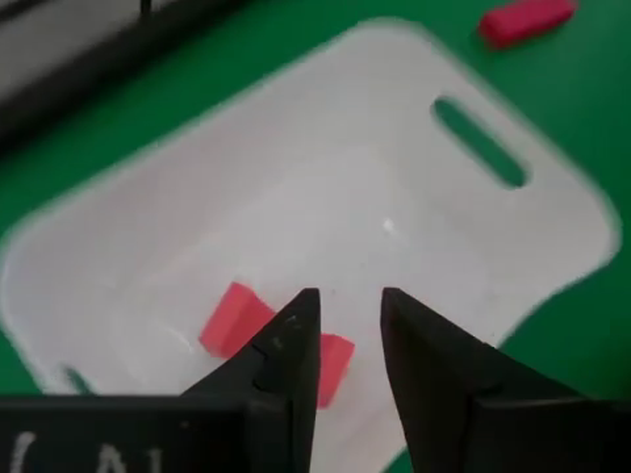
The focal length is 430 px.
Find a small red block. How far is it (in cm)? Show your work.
Position in the image: (335, 347)
Edge pixels: (335, 394), (338, 335)
Span in the image = √((338 − 335)² + (394 − 335)²) = 59 px
Physical span ≈ 2.4 cm
Distance = focal length × physical span / span in the image = 430 × 2.4 / 59 = 17.5 cm
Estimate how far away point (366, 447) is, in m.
0.194
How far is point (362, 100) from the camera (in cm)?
20.2
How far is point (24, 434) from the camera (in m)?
0.035
